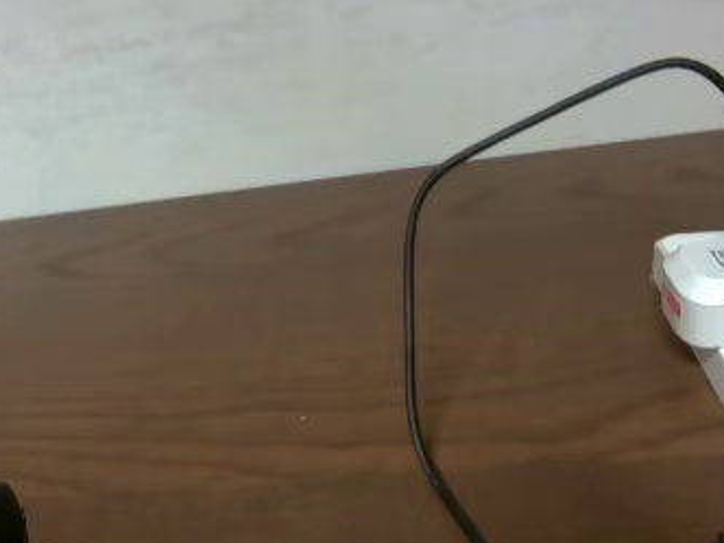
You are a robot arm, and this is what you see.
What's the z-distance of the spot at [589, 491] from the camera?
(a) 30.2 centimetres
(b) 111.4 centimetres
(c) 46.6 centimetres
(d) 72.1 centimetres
a
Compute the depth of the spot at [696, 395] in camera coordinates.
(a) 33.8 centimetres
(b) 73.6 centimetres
a
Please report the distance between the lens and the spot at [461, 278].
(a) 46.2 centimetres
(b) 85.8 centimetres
a
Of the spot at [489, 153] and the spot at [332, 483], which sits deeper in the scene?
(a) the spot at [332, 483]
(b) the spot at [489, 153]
b
